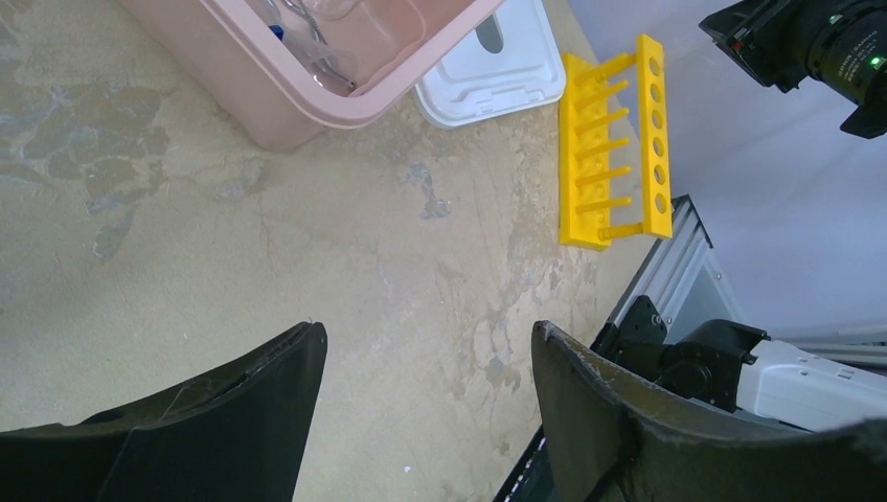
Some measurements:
Prompt: Is the pink bin at (399, 33) located at the right of the gripper, in this picture? Answer yes or no.
Response: No

Prompt: Determine the axial distance between the fingertips and the pink bin at (399, 33). Give it in cm. Digits only.
Response: 33.5

